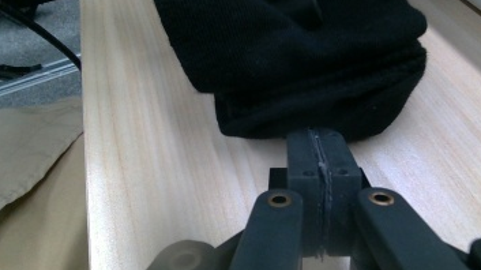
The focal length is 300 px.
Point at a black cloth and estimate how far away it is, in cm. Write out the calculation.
Location: (293, 77)
Edges: (177, 55), (425, 55)
Apparent size = 425 - 177 = 248 px
Actual size ~ 7.8 cm
Distance from the camera = focal length * actual size / apparent size = 300 * 7.8 / 248 = 9.4 cm
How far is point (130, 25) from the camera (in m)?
0.172
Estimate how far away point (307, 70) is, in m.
0.095
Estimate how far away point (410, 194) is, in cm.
10.7
